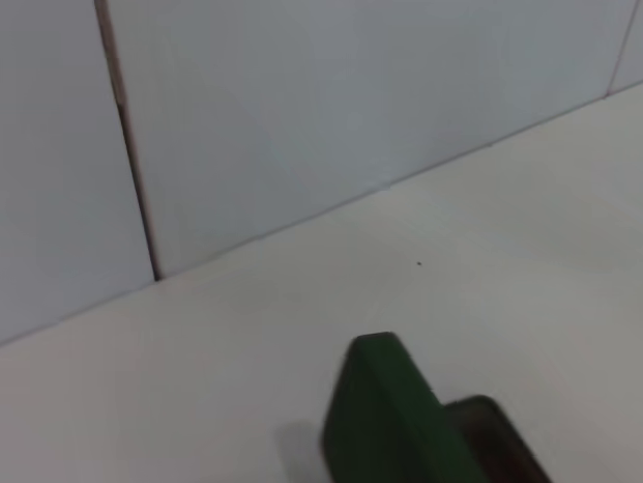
Looking at this photo, what's the depth of the spot at x=255, y=142?
A. 37 centimeters
B. 17 centimeters
C. 81 centimeters

A

Give me the range from the camera to the spot at x=534, y=192.
A. 87 centimeters
B. 47 centimeters
C. 161 centimeters

B

Checking: how far is the spot at x=633, y=430 from my camera right now?
A. 16 centimeters
B. 128 centimeters
C. 64 centimeters
D. 32 centimeters

D

distance from camera to the spot at x=199, y=167?
A. 25 centimeters
B. 36 centimeters
C. 53 centimeters

B

Which would the camera see as farther away: the spot at x=605, y=236 or the spot at x=91, y=190?
A. the spot at x=605, y=236
B. the spot at x=91, y=190

A

Camera distance of the spot at x=450, y=22?
A. 69 centimeters
B. 41 centimeters
C. 24 centimeters

B

Quick check: how far is the spot at x=199, y=167 from the spot at x=534, y=192?
A. 47 centimeters
B. 25 centimeters

B

